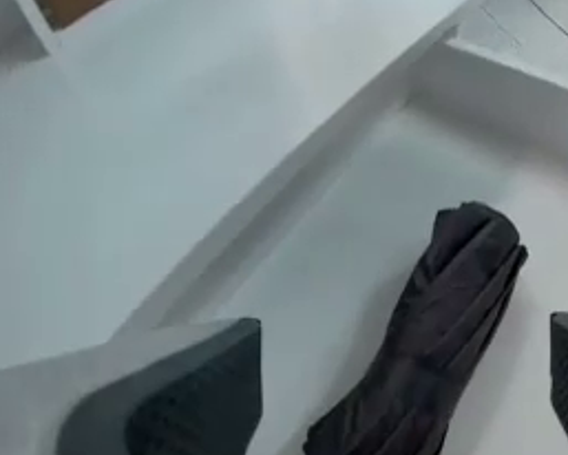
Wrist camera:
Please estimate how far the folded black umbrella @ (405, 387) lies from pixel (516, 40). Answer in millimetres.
The distance is about 1639 mm.
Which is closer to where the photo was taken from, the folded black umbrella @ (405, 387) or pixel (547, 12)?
I'd say the folded black umbrella @ (405, 387).
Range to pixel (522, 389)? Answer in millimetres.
Roughly 175 mm.
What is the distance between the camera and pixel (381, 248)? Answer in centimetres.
About 25.8 cm.
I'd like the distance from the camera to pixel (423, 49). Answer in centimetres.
Approximately 19.4 cm.
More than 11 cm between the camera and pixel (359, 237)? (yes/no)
yes
